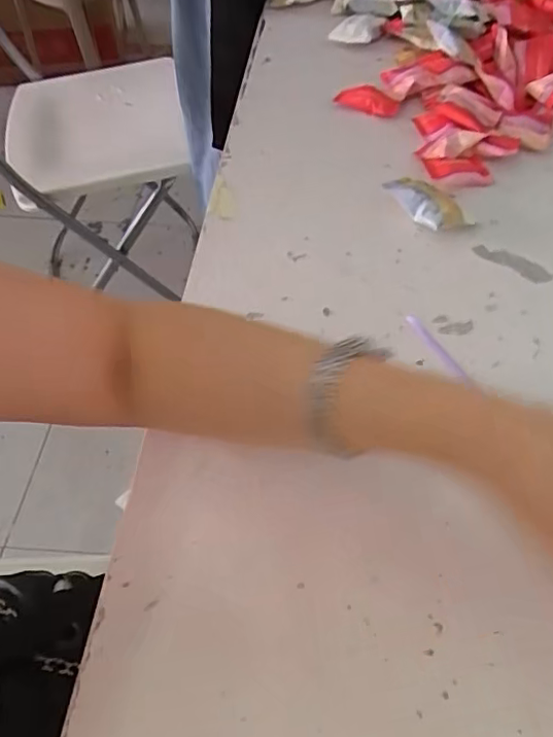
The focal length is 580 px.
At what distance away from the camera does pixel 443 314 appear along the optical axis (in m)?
0.43

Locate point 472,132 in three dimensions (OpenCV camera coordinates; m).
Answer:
(0.179, -0.215, 0.527)

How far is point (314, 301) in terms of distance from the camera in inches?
17.63

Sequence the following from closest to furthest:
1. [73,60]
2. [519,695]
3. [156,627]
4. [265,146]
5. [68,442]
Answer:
[519,695] < [156,627] < [265,146] < [68,442] < [73,60]

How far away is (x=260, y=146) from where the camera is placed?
1.920 feet

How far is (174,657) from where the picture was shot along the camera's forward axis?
302 millimetres

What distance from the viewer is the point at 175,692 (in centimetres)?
29.2

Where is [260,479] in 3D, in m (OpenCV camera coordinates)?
(-0.010, 0.069, 0.357)

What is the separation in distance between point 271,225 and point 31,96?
94.1cm

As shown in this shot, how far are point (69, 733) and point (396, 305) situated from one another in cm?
33.8

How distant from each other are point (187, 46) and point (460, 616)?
0.90 metres

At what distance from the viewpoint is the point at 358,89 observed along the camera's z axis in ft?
1.96

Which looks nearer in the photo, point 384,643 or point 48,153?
point 384,643

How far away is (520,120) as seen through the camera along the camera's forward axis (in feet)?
1.77

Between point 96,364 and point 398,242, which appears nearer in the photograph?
point 96,364

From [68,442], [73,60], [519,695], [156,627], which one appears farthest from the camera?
[73,60]

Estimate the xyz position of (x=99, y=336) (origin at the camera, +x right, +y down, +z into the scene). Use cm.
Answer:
(-8.7, -1.5, 29.6)

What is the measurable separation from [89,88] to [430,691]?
122.8 cm

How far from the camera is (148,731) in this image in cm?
28.2

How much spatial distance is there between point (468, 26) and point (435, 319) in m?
0.37

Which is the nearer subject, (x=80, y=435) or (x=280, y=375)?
(x=280, y=375)

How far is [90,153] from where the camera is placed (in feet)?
4.12

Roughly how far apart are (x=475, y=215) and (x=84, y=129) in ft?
3.27
